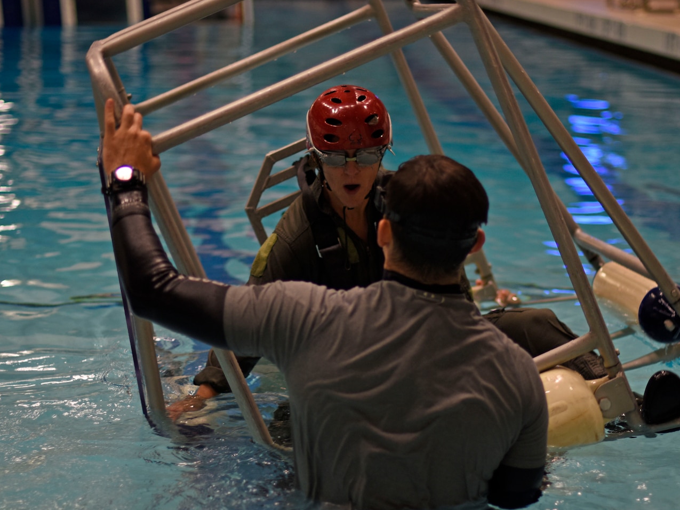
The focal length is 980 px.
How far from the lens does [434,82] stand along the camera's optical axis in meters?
12.3

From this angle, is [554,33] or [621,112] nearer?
[621,112]

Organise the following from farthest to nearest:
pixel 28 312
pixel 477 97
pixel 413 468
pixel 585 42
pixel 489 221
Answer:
1. pixel 585 42
2. pixel 489 221
3. pixel 28 312
4. pixel 477 97
5. pixel 413 468

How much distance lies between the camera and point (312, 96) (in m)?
10.9

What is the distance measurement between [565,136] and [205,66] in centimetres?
1024

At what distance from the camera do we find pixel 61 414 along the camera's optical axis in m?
3.80

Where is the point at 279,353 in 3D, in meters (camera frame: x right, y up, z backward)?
(-0.14, -0.23, -2.28)

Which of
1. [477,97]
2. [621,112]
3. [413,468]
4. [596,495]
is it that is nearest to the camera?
[413,468]

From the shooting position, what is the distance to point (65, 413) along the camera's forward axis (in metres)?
3.82

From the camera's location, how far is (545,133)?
9.77 meters

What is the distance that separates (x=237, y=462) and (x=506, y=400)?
1237 millimetres

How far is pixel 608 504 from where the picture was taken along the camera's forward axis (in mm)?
3105

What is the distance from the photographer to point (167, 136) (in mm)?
2568

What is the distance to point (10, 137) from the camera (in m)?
9.04

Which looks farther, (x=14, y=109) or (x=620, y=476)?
(x=14, y=109)

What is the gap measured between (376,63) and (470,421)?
41.7 ft

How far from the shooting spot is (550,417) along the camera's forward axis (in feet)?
10.4

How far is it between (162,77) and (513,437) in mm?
10552

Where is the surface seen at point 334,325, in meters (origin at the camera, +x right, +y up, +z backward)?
(-0.01, -0.16, -2.24)

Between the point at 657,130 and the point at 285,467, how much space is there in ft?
23.9

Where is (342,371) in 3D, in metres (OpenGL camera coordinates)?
(0.01, -0.26, -2.23)

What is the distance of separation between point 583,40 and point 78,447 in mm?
13629
